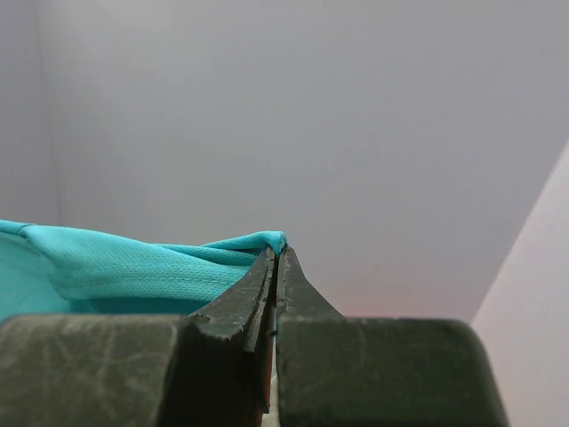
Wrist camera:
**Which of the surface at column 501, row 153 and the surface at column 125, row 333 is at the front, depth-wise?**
the surface at column 125, row 333

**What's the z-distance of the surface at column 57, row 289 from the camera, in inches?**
7.5 inches

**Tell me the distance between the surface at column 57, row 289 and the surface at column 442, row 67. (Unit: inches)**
28.2 inches

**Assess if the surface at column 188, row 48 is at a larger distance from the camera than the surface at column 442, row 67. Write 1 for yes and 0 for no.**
1

